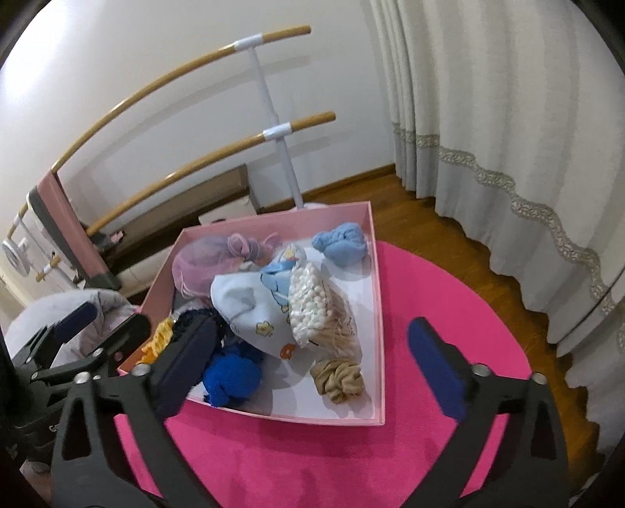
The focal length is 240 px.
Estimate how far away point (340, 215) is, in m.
0.30
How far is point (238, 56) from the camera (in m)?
0.94
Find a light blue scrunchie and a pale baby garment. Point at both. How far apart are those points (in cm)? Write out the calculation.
Light blue scrunchie: at (344, 244), depth ≈ 26.5 cm
Pale baby garment: at (250, 309), depth ≈ 19.2 cm
Difference across the image ≈ 10.3 cm
Depth difference = 26.5 - 19.2 = 7.3 cm
Straight-line distance = √(difference across the image² + depth difference²) = √(10.3² + 7.3²) = 12.6 cm
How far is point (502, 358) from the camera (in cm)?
16.2
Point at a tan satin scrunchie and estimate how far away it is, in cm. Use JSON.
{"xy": [339, 379], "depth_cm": 17.2}
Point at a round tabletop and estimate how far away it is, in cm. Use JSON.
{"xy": [449, 305], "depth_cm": 22.0}
